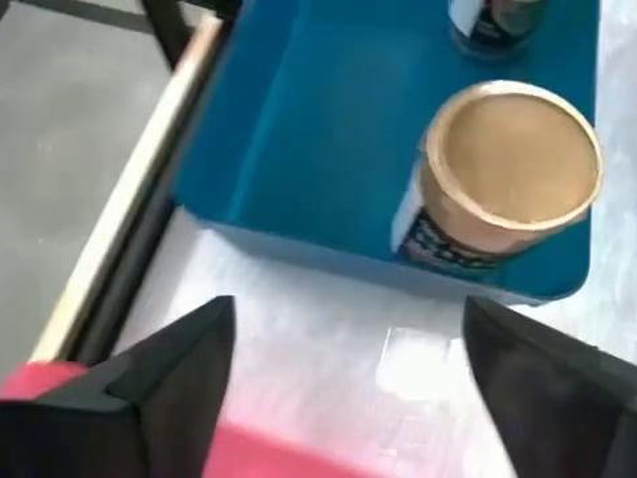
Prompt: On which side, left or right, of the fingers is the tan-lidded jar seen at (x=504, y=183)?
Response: right

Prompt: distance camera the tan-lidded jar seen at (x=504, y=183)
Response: ~5.6 in

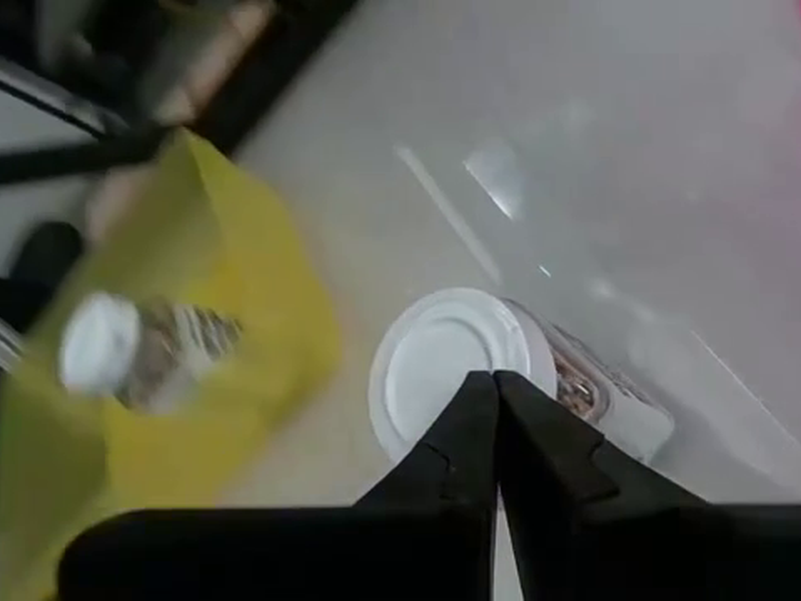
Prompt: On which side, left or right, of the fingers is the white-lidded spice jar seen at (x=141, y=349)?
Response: left

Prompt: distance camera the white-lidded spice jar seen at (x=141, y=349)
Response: ~9.6 in

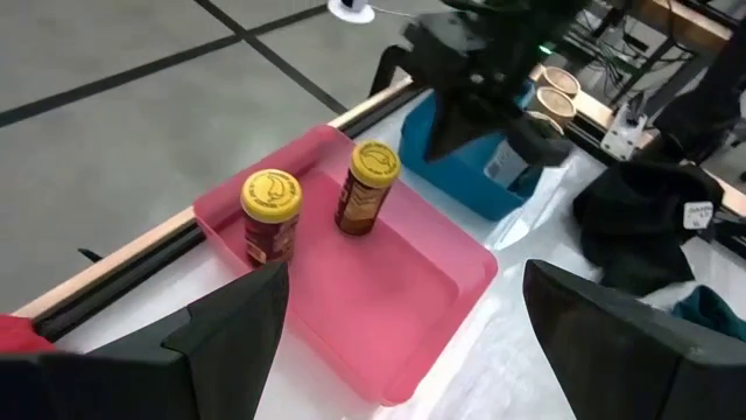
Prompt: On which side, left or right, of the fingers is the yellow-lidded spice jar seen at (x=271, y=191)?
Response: left

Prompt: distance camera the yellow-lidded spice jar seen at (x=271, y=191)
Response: ~12.4 in

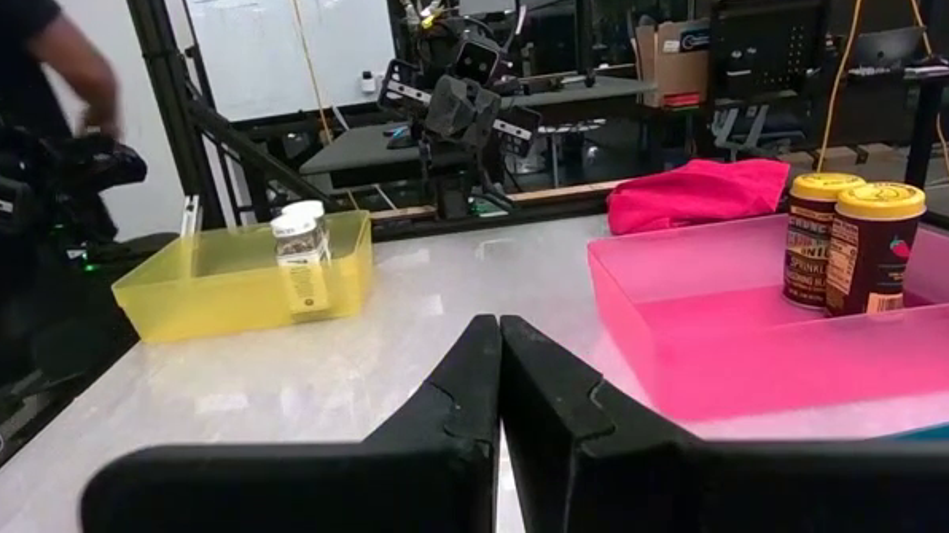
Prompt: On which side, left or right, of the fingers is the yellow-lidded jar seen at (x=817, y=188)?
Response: right

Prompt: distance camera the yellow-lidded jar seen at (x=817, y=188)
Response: ~16.0 in

